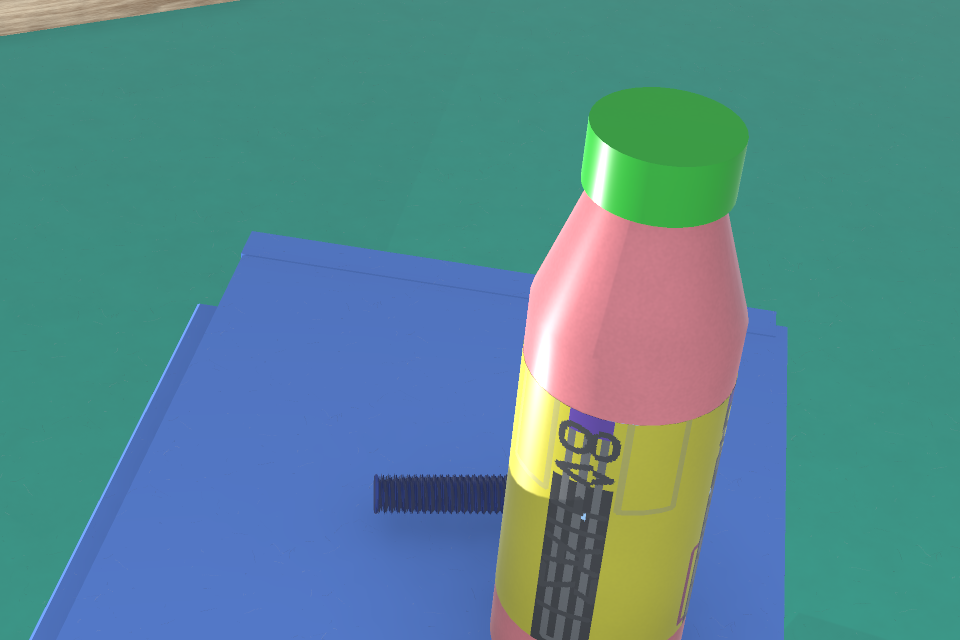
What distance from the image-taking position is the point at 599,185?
12.70 inches

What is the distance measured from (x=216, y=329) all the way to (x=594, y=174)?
19.0 cm

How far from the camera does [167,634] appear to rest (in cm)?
39.2

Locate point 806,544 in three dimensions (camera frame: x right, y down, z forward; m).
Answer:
(0.444, 0.305, 2.372)

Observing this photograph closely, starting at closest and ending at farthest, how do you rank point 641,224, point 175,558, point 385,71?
point 641,224 < point 175,558 < point 385,71

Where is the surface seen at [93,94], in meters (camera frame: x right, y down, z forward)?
(-0.712, -0.416, 3.213)

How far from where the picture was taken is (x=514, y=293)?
51.1cm

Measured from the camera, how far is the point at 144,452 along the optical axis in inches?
18.25

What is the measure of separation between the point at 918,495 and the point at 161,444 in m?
2.16

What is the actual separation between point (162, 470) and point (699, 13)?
338.9 cm

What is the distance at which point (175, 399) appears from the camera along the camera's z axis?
1.507ft

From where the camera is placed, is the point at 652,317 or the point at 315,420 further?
the point at 315,420

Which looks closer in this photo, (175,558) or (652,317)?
(652,317)

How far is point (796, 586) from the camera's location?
2.30 metres

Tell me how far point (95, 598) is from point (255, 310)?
0.12 metres

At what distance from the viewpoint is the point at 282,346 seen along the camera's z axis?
48.2 centimetres

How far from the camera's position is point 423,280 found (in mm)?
513

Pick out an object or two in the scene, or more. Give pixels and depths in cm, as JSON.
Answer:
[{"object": "bottle", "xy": [626, 378], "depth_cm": 33.2}]
